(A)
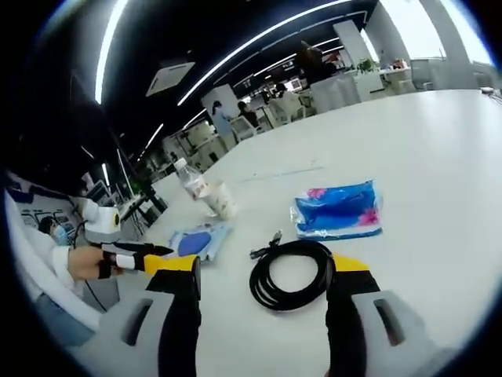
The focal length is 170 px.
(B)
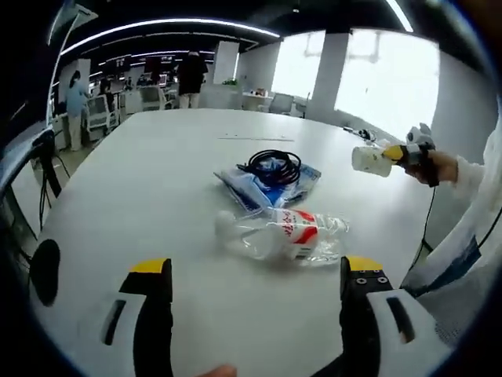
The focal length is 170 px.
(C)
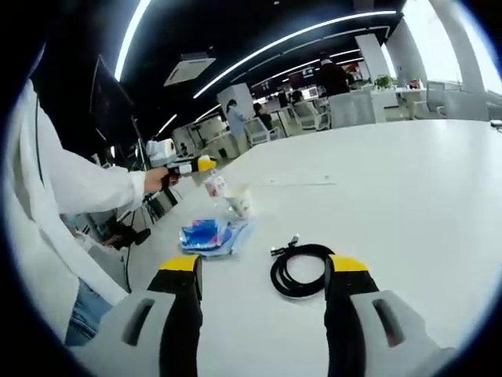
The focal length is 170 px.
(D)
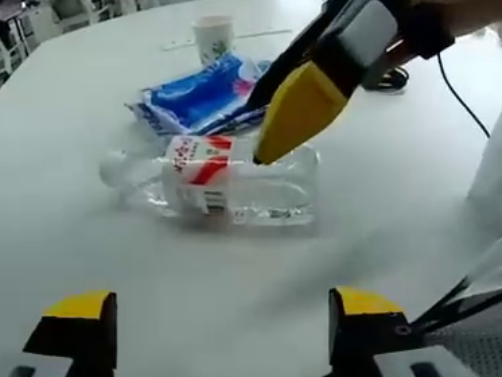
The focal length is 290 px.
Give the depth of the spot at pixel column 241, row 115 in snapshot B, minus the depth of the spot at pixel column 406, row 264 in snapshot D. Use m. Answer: 0.73 m
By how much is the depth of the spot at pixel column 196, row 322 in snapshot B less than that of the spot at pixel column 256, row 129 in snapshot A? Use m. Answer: 2.95 m
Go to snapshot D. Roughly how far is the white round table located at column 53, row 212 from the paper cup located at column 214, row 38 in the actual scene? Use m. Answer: 0.31 m
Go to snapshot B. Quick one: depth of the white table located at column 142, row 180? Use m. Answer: 0.26 m
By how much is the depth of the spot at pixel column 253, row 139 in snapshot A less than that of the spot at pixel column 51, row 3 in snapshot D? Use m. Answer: 0.66 m
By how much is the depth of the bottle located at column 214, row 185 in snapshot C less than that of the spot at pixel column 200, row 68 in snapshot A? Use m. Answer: 2.88 m
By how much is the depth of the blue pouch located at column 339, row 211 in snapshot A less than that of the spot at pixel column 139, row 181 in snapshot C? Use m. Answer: 0.14 m
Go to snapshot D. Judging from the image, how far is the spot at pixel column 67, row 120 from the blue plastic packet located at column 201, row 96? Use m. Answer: 0.21 m
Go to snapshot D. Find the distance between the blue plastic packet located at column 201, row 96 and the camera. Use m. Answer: 0.30 m
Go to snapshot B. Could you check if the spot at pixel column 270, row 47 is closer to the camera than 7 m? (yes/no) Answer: Yes
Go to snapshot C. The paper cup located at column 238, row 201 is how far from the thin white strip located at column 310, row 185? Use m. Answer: 0.22 m
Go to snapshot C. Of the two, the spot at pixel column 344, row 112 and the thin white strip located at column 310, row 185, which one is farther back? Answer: The spot at pixel column 344, row 112
